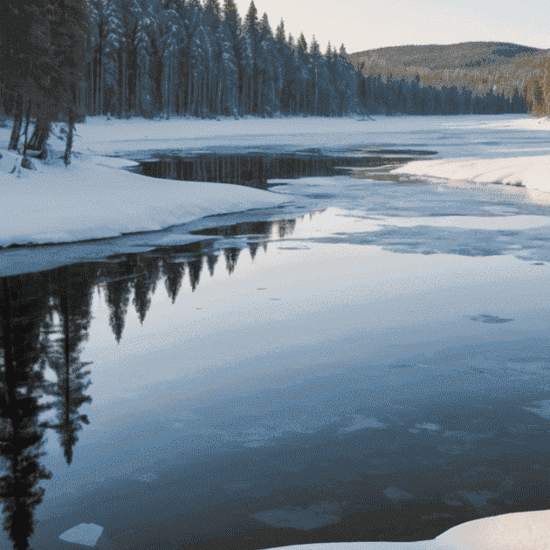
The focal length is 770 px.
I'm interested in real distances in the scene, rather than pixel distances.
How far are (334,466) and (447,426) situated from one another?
1.44m

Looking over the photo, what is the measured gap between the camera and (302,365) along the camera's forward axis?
10532 mm

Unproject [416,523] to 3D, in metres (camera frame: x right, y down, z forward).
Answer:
(1.13, 1.89, 6.03)

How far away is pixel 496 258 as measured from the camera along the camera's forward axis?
58.3 ft

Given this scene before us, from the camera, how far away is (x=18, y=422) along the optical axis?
29.7 feet

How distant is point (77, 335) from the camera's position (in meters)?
12.6

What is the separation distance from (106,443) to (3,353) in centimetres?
404

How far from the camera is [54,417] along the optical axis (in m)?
9.18

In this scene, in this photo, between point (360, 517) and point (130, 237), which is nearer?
point (360, 517)

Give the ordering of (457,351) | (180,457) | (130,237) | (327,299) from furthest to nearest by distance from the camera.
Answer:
(130,237)
(327,299)
(457,351)
(180,457)

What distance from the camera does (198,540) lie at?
6.14 m

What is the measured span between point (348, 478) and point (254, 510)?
0.93 metres

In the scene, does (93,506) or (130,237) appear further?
(130,237)

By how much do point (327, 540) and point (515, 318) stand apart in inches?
295

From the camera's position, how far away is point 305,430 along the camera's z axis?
8246 mm

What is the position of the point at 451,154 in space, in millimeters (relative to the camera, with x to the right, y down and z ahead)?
(14530, -9793, 60602)

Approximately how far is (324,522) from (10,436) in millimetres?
3877

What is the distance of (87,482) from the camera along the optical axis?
24.5 feet

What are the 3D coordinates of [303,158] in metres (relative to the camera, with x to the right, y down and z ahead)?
(2.25, -8.44, 55.07)

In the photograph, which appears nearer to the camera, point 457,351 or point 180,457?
point 180,457

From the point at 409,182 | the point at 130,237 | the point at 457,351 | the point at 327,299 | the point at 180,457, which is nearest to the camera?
the point at 180,457

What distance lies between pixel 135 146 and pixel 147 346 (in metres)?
57.8

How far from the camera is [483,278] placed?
15700mm
